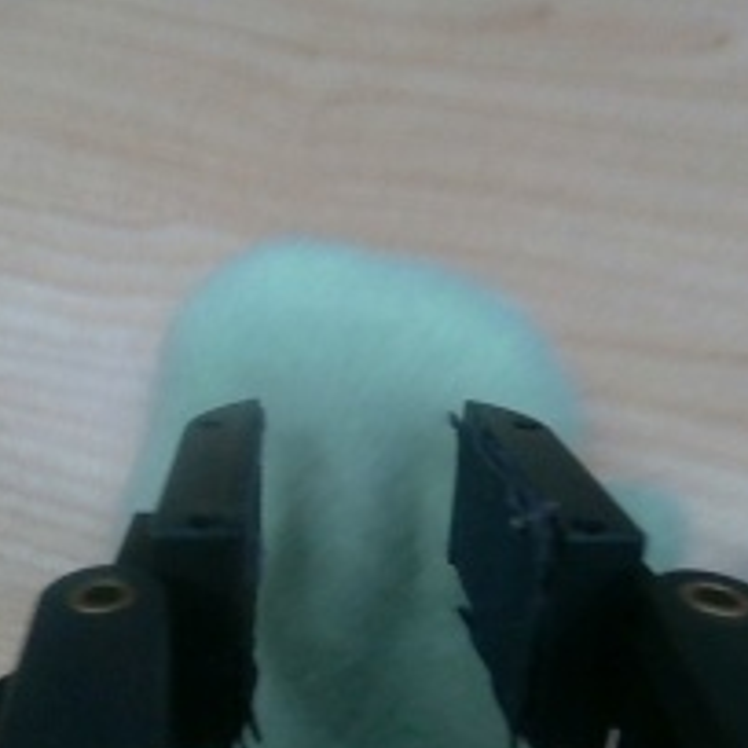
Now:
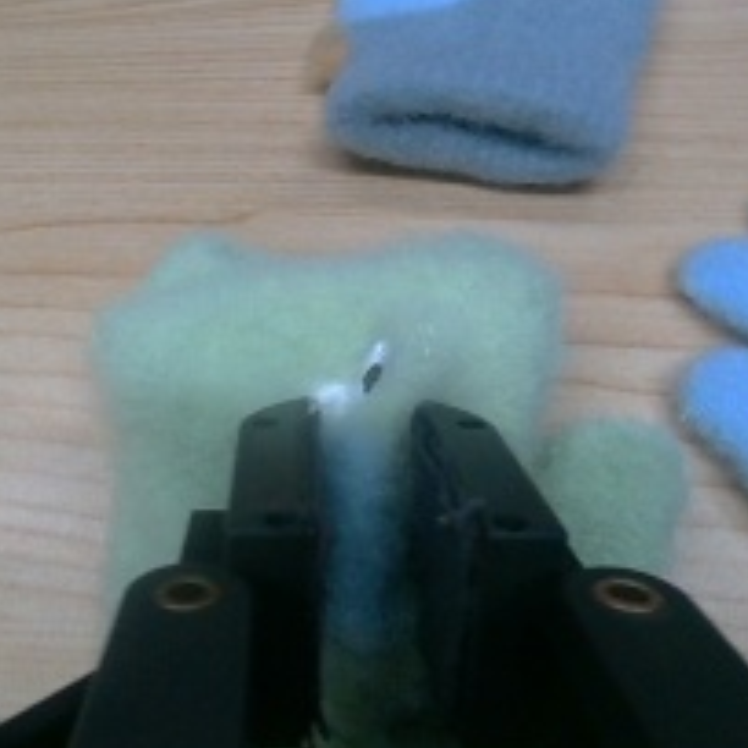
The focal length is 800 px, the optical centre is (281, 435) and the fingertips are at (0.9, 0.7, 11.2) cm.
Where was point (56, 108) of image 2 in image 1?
[703, 203]
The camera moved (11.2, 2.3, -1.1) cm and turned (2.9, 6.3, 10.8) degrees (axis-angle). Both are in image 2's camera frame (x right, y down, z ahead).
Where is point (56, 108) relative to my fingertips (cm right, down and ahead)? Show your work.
Match in image 1: (703, 203)
Lens distortion: small
Without the rotation = (703, 203) rotated by (-2.9, -6.3, -10.8) degrees = (548, 194)
Shift in x = 548 - 56 = 492 px
Pixels from centre = 548 - 281 = 267 px
Depth = (focal length * move right - pixels from centre * move ahead) / shift = (800 * 11.2 - 267 * (-1.1)) / 492 = (8960 - (-293.7)) / 492 = 9253.7 / 492 = 18.8 cm
Right of the camera = (x - centre x) * depth / focal length = (56 - 281) * 18.8 / 800 = -5.3 cm
Down from the camera = (y - centre y) * depth / focal length = (108 - 435) * 18.8 / 800 = -7.7 cm
Offset = (right, down, depth) - fingertips = (-5.3, -7.7, 18.8) - (0.9, 0.7, 11.2) = (-6.2, -8.4, 7.6) cm
Between the fingers? no
